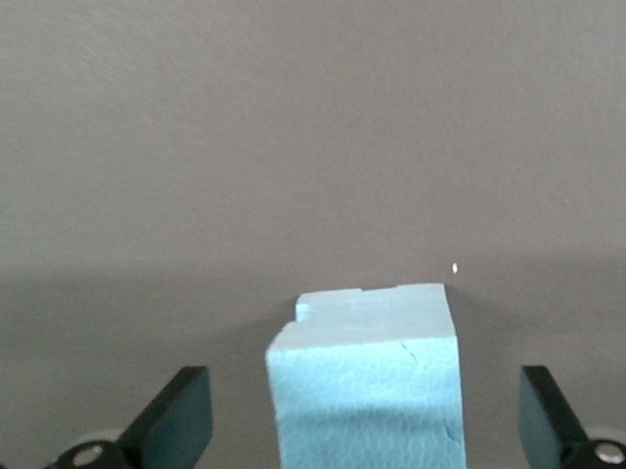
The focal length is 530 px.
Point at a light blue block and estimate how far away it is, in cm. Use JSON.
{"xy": [363, 367], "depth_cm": 15.9}
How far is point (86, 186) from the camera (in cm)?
21.7
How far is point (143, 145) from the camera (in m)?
0.216
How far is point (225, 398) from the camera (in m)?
0.228
